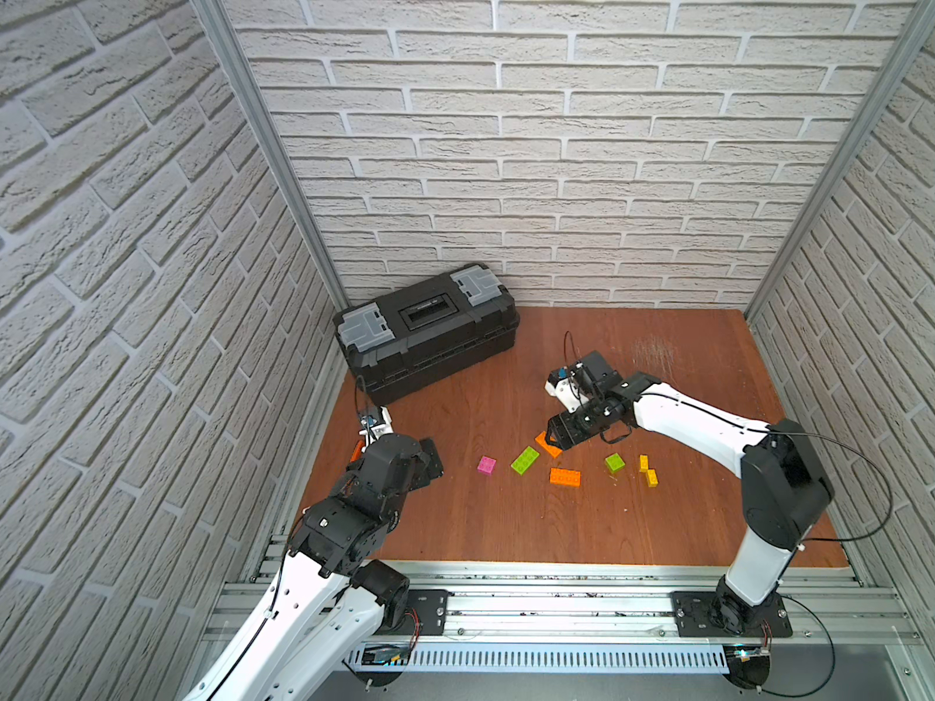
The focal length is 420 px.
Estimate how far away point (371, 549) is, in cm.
51.0
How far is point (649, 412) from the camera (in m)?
0.609
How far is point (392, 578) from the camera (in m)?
0.676
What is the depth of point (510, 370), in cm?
110.0
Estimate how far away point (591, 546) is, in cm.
83.3
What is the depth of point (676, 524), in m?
0.862
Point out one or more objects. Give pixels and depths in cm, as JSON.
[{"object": "green square lego brick", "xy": [615, 463], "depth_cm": 92.7}, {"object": "black plastic toolbox", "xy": [398, 353], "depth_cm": 92.6}]
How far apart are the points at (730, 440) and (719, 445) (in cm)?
1.9
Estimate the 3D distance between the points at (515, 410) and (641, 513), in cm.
36.2
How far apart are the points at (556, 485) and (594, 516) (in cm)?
10.1
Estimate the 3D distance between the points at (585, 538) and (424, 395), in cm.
50.5
